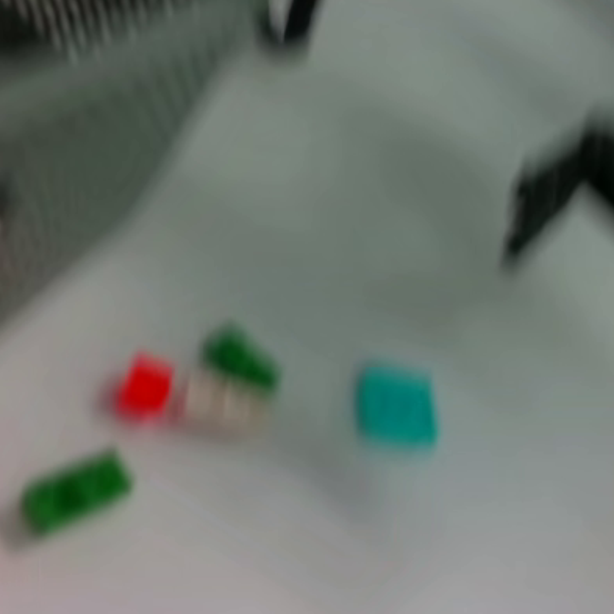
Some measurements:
Question: Which side of the blue block seen at <396, 413>, left or right in the image, would need padding to protect it from a sideways knock against the red block seen at <146, 389>?
Answer: Left

Question: If the red block seen at <146, 389> drifted to the left in the image, would it gain clearance from the blue block seen at <396, 413>?
Answer: Yes

